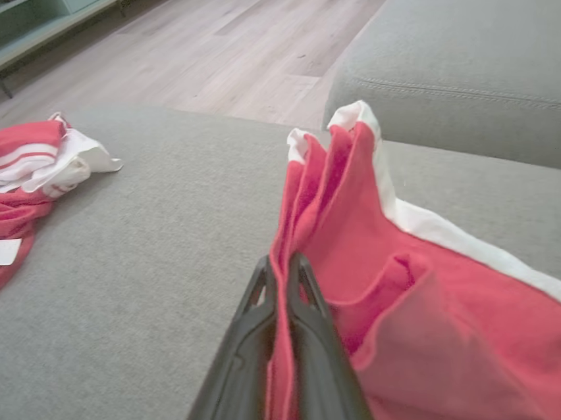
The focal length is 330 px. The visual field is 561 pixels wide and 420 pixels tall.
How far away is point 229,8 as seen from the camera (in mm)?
1949

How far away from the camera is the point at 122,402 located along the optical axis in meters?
0.18

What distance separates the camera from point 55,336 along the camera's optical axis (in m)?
0.22

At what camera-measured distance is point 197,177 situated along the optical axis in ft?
1.03

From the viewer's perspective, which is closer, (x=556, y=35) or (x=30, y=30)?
(x=556, y=35)

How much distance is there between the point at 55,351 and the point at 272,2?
6.914ft

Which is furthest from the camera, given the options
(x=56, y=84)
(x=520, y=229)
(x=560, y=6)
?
(x=56, y=84)

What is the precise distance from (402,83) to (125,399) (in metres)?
0.47

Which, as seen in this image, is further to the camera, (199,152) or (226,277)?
(199,152)

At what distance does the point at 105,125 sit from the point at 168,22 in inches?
73.71

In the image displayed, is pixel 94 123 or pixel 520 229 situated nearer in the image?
pixel 520 229

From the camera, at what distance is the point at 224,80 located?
1328 mm

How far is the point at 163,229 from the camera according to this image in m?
0.27

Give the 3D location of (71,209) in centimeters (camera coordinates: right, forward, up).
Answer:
(-20.3, 31.2, 0.1)

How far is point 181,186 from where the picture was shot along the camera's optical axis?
0.31m

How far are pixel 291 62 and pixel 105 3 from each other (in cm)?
134.4

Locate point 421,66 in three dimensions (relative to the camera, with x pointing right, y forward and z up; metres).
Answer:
(0.191, 0.454, 0.194)

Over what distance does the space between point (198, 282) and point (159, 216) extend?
8.6cm

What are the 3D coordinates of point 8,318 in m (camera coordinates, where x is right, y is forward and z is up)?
(-0.210, 0.237, -0.084)

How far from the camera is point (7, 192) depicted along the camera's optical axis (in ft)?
0.99

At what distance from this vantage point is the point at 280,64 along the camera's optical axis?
133.9cm

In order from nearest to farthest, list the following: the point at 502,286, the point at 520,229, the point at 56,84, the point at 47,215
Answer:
the point at 502,286
the point at 520,229
the point at 47,215
the point at 56,84

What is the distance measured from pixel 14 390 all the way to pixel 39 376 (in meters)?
0.02
